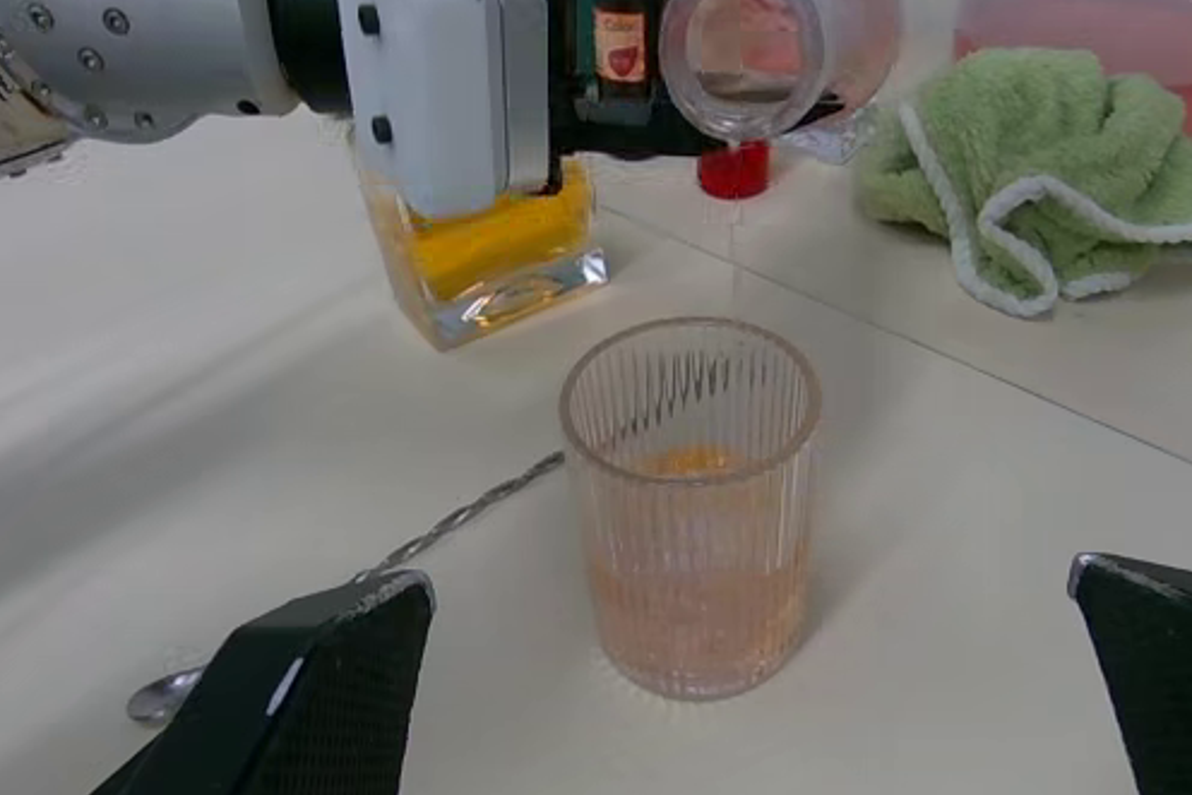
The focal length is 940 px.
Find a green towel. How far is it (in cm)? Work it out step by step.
Position in the image: (1046, 159)
Edge pixels: (990, 305), (1140, 76)
Size in the image = sqrt((1140 - 990)**2 + (305 - 76)**2) = 274 px
Physical size ~ 12.1 cm
Depth = focal length * physical size / size in the image = 940 * 12.1 / 274 = 41.5 cm
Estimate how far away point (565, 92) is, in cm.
21.5
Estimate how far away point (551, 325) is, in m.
0.424
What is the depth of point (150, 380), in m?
0.404
